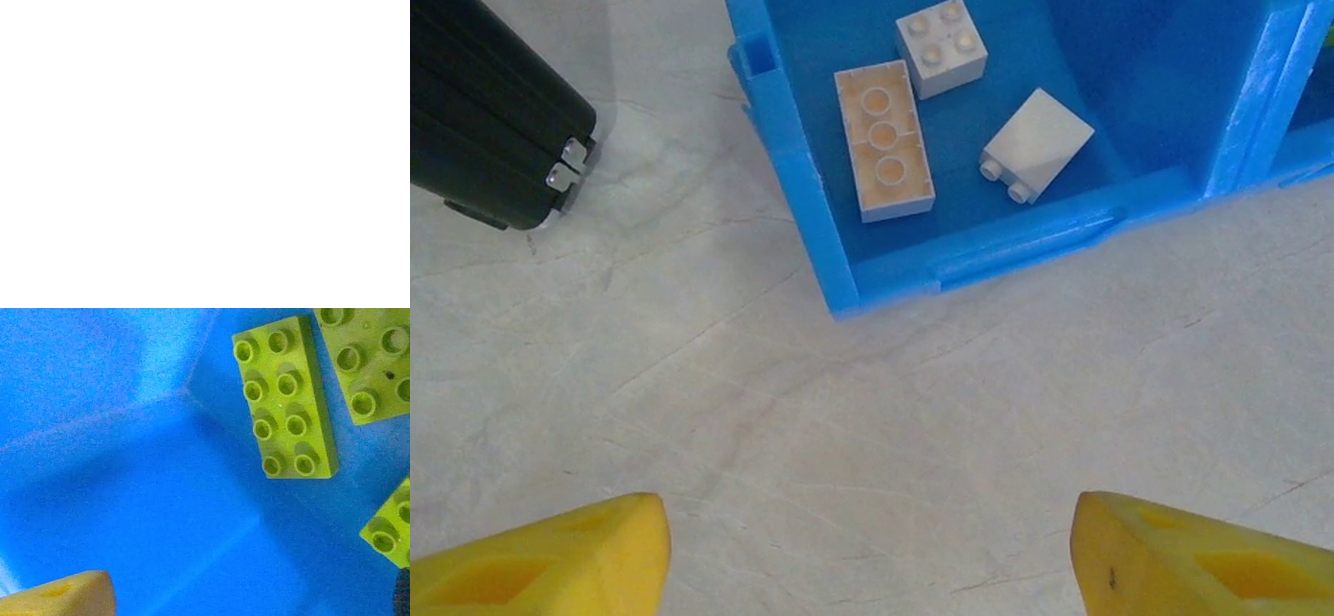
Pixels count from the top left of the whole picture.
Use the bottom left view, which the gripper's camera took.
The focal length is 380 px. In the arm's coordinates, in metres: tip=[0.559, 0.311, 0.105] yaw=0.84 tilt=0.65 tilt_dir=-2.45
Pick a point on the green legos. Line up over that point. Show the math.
Green legos: at (286, 398)
Going straight down, the gripper lands at: (369, 478)
Error right in the image ~ -0.035 m
Error up in the image ~ 0.030 m
Image right, in the arm's axes = (cos(yaw), sin(yaw)) = (cos(0.84), sin(0.84)) = (0.667, 0.745)
Image up, in the arm's axes = (-sin(yaw), cos(yaw)) = (-0.745, 0.667)
Move = error right * image right + error up * image up = -0.035 * (0.667, 0.745) + 0.030 * (-0.745, 0.667) = (-0.046, -0.006) m
Goal = tip + move = (0.559, 0.311) + (-0.046, -0.006) = (0.513, 0.305) m
Distance to move = sqrt((-0.046)**2 + (-0.006)**2) = 0.046 m
Lined up already (within 0.02 m)? 0.046 >= 0.02, so no
